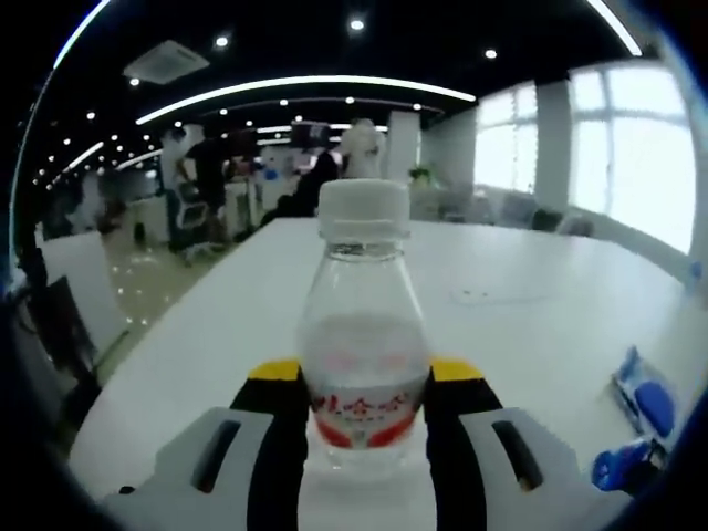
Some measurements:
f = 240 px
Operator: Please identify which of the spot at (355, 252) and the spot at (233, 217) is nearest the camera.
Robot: the spot at (355, 252)
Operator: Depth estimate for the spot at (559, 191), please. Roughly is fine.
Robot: 2.0 meters or so.
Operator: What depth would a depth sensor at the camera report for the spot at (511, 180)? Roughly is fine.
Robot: I'd say 3.0 meters.
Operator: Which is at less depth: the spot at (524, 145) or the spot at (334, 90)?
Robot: That would be the spot at (524, 145).
